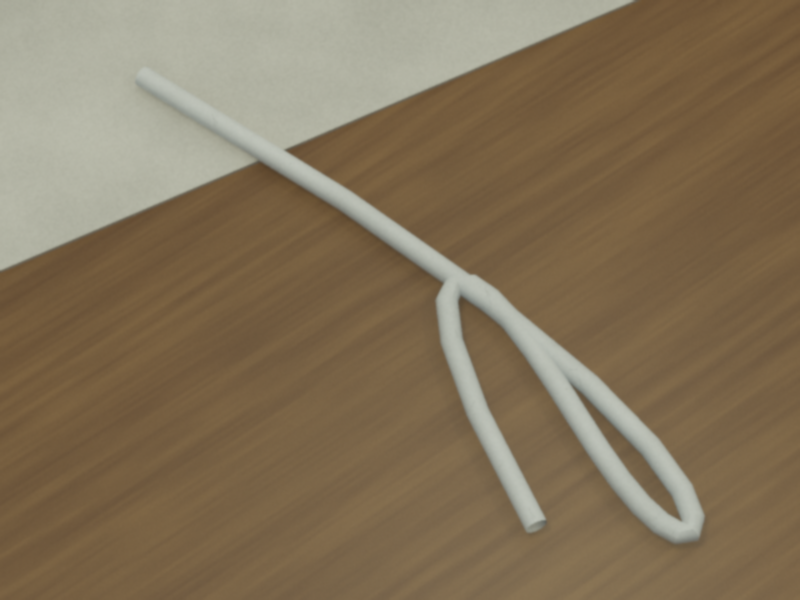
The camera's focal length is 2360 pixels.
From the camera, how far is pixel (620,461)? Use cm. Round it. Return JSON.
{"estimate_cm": 49}
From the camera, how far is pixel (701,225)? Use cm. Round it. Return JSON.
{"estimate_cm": 53}
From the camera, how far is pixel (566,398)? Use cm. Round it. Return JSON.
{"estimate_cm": 50}
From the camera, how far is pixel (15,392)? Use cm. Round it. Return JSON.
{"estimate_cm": 50}
